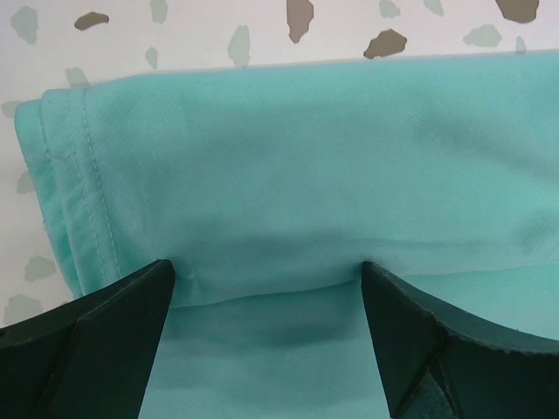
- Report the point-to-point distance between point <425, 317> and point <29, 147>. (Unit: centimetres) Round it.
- roughly 16 centimeters
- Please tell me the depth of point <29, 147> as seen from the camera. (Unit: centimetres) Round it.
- roughly 14 centimeters
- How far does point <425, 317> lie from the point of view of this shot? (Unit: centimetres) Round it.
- roughly 9 centimeters
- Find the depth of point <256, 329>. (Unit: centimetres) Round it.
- roughly 17 centimeters
